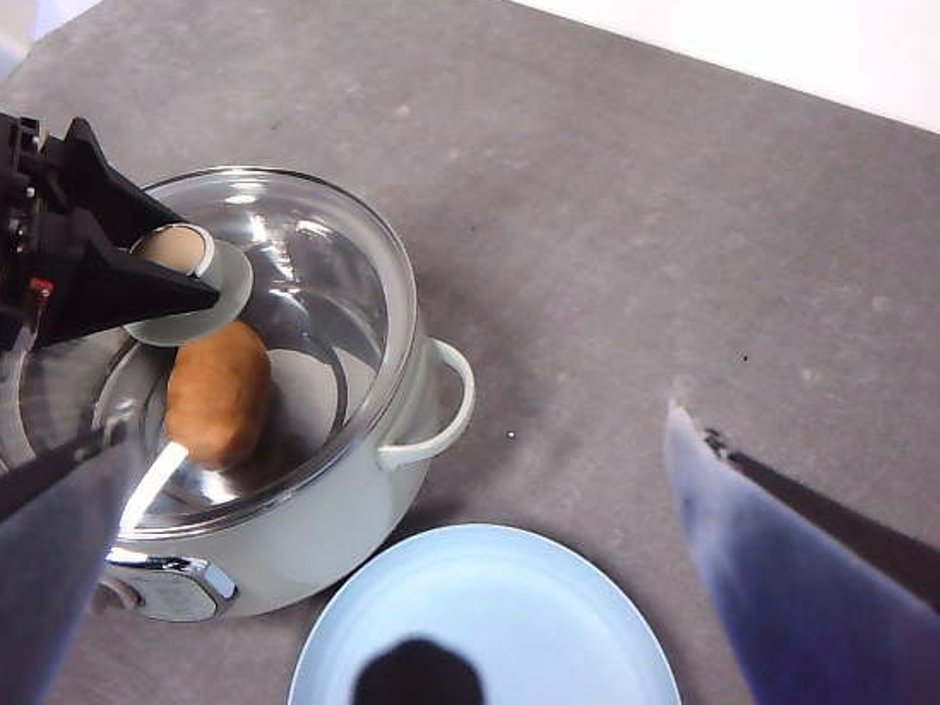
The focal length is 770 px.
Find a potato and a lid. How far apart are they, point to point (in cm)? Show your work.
Potato: at (218, 387), depth: about 43.3 cm
Lid: at (329, 307), depth: about 52.0 cm
Offset across the image: about 6.9 cm
Depth offset = 52.0 - 43.3 = 8.7 cm
Distance = sqrt(offset across the image^2 + depth offset^2) = sqrt(6.9^2 + 8.7^2) = 11.1 cm
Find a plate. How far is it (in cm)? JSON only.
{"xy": [507, 610], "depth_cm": 7.9}
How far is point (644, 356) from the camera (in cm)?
53.7
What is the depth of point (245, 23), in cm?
84.5
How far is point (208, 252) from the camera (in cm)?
37.5
